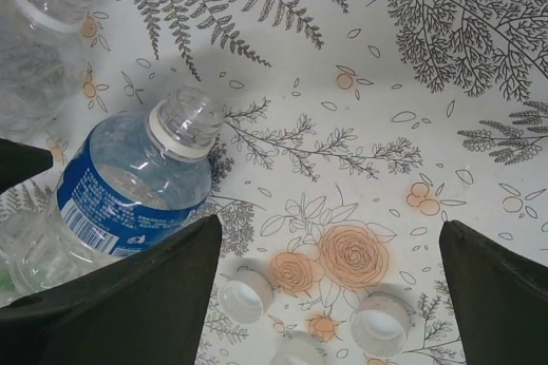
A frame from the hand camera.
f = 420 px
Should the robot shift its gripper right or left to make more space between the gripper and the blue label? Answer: right
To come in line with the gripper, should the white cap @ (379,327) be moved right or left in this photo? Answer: left
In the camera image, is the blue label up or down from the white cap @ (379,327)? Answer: up
